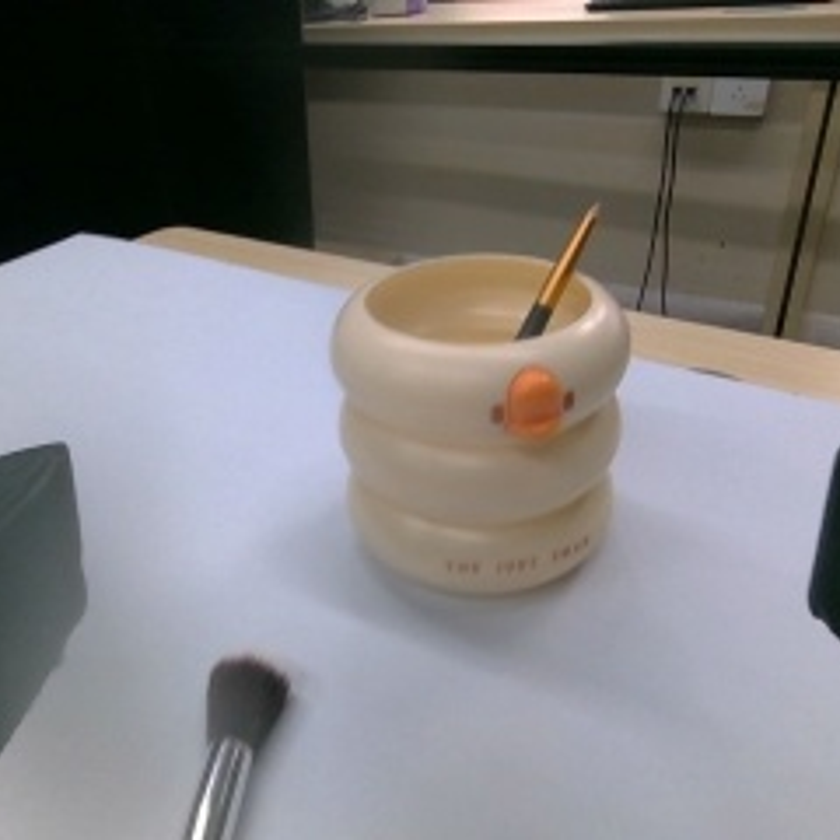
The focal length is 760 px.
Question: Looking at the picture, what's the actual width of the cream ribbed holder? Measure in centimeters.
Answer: Something like 9.8 cm.

